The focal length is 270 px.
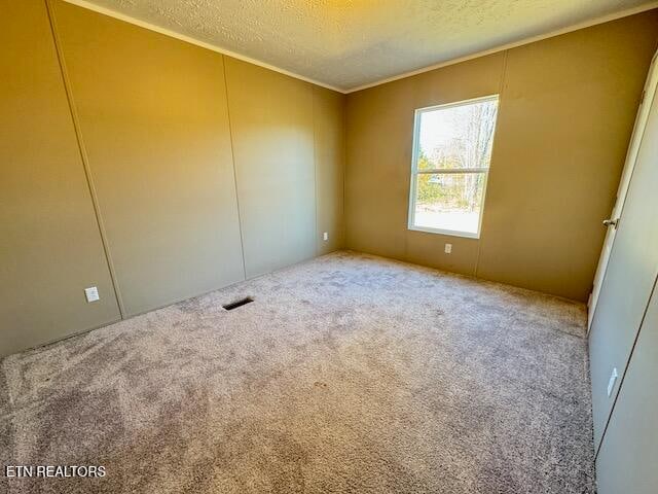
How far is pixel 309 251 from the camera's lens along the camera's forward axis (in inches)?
160

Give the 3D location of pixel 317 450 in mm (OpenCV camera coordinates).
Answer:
(-56, 962, 1269)

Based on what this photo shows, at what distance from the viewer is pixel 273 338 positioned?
2158 mm

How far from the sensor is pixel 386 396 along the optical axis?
5.16 feet

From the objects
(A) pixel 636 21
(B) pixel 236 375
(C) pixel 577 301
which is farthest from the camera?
(C) pixel 577 301

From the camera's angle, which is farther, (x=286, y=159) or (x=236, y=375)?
(x=286, y=159)

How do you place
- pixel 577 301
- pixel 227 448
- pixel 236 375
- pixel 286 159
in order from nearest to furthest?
pixel 227 448, pixel 236 375, pixel 577 301, pixel 286 159

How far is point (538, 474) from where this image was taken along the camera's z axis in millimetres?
1149

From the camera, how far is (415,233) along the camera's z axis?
3734 millimetres

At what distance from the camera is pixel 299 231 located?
151 inches

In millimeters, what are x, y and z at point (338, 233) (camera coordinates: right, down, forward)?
(164, -233, 4500)

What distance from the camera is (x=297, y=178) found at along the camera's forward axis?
365cm

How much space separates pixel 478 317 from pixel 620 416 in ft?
4.63

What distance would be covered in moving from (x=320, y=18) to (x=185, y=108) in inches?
56.5

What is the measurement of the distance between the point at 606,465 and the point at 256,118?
3624 mm

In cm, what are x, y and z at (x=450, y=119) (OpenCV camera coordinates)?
(147, -153, 323)

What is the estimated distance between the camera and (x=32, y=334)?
2.02 meters

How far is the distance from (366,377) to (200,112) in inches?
109

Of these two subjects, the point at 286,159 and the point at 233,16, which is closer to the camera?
the point at 233,16

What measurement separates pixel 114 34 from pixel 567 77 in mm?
3834

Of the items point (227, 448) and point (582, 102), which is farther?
point (582, 102)

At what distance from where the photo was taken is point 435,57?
286 cm

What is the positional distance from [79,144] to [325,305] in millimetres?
2385
